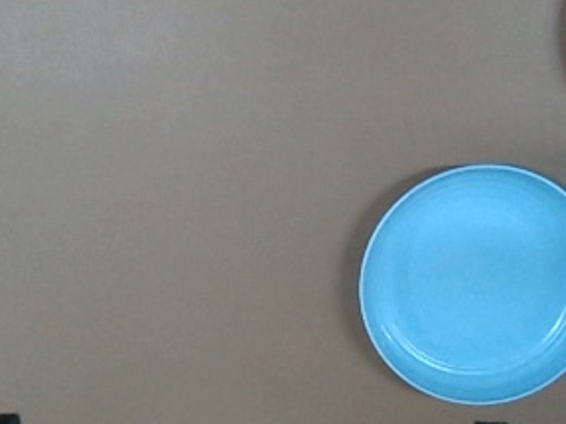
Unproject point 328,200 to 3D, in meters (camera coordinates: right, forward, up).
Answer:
(0.037, 0.626, 0.010)

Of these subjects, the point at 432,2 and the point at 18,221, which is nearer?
the point at 432,2

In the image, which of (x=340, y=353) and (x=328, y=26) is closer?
(x=328, y=26)

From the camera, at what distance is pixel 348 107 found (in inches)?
24.05

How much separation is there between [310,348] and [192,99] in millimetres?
229

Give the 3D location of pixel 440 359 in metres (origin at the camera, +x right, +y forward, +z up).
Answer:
(0.131, 0.638, -0.122)

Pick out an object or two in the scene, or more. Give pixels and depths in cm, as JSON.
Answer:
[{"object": "empty blue plate", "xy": [484, 282], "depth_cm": 62.7}]

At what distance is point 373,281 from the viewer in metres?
0.624

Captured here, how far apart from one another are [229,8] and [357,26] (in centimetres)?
10.2

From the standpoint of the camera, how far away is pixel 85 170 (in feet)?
2.058

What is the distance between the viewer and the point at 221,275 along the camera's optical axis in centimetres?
64.0

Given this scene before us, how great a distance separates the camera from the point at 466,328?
63.4cm

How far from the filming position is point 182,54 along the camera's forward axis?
60.7 cm

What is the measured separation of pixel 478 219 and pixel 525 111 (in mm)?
95

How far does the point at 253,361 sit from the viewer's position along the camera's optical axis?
0.654 m

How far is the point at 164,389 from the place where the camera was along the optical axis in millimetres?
661

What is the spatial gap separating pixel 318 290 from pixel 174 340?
0.422ft
